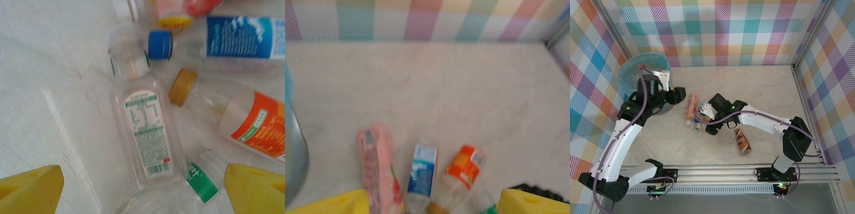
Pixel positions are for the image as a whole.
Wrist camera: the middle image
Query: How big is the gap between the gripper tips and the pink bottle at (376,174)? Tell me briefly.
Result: Something like 27.7 centimeters.
